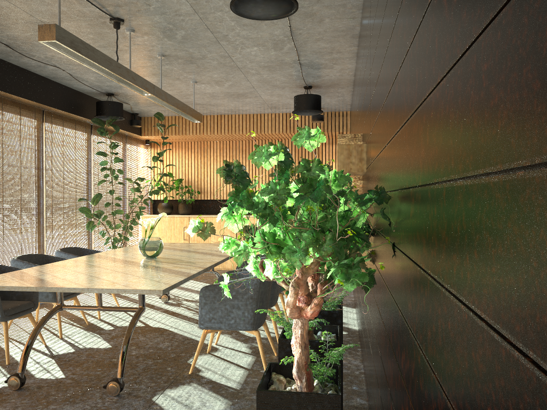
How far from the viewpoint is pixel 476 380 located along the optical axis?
2.48 feet

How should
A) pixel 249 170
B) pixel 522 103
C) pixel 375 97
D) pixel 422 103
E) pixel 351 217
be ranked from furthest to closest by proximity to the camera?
pixel 249 170 → pixel 375 97 → pixel 351 217 → pixel 422 103 → pixel 522 103

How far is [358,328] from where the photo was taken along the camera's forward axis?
5.83 meters

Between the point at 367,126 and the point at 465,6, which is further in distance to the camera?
the point at 367,126

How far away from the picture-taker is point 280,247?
192 centimetres

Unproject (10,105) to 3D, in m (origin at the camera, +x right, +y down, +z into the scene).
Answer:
(-3.76, -1.42, 6.78)

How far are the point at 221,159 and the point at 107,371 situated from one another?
24.8 feet

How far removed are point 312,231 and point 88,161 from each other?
7.93m

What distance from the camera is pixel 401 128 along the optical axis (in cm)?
167

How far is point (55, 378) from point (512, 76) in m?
4.69

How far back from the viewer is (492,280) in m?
0.68

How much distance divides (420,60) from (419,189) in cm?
35

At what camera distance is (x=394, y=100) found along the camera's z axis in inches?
74.6

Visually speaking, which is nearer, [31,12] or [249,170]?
[31,12]

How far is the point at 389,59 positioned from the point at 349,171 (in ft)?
6.41

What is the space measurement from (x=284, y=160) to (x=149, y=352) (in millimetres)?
3747

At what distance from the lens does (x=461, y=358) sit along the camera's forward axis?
85cm

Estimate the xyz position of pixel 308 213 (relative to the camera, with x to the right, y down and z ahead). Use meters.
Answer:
(0.15, 0.04, 2.06)

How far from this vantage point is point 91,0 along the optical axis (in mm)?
4437

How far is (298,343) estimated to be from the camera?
1.93m

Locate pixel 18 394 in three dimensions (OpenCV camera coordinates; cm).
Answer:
(-213, 158, 396)

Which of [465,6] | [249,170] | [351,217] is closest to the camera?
[465,6]

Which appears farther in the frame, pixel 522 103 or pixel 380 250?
pixel 380 250
